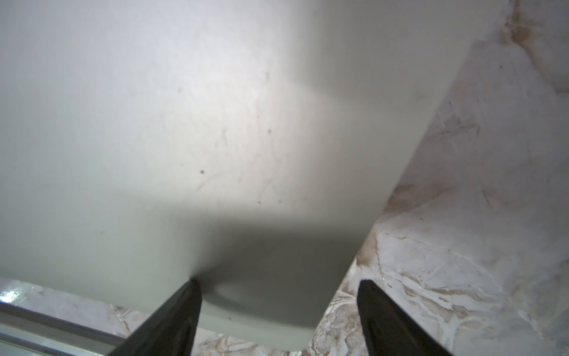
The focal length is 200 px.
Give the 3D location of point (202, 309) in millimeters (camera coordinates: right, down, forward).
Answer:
(-42, 67, 108)

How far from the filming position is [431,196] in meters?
0.169

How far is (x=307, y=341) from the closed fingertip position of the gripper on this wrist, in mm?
41

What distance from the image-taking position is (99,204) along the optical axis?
2.97 inches

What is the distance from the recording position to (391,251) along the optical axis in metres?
0.175

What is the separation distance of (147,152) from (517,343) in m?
0.312

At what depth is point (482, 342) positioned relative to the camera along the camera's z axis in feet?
0.586

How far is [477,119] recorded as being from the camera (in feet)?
0.526

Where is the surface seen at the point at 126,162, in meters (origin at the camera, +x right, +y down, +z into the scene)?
(-0.049, -0.004, 0.064)

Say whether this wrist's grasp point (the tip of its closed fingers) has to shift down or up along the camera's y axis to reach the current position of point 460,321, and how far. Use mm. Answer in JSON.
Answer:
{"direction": "down", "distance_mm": 70}

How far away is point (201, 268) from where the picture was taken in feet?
0.307

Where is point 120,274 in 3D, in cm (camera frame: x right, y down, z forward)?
(-8.2, 4.7, 10.2)

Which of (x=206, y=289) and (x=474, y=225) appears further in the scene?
(x=474, y=225)

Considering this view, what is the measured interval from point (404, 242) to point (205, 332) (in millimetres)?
199

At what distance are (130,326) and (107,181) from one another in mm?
203

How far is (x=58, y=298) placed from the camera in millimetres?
199

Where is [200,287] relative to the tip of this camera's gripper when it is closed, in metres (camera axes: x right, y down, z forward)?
(-0.041, 0.001, 0.005)

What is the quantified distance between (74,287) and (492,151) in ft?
1.007

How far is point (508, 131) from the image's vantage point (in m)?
0.160

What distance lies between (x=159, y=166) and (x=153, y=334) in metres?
0.049

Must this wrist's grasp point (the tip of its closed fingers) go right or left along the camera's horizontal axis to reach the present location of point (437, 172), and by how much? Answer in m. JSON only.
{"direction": "right", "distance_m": 0.131}

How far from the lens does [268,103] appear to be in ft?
0.165

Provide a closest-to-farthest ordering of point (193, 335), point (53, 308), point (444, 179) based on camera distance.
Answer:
point (193, 335) → point (444, 179) → point (53, 308)

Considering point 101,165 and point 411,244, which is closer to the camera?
point 101,165

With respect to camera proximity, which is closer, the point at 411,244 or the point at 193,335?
the point at 193,335

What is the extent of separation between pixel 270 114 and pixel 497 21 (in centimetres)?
21.8

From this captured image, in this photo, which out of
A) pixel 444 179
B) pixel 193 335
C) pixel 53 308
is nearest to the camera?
pixel 193 335
